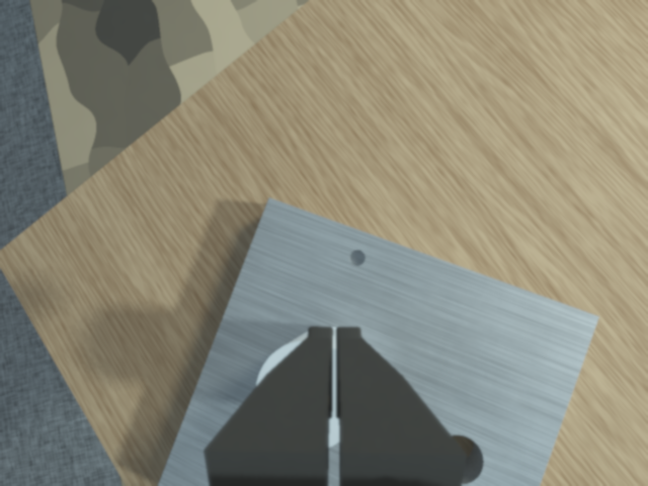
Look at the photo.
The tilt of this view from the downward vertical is 10°.
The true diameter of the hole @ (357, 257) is 8 millimeters.
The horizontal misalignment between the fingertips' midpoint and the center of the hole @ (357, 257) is 32 millimeters.
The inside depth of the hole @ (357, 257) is 5 millimeters.
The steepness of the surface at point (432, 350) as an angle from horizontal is 0°.
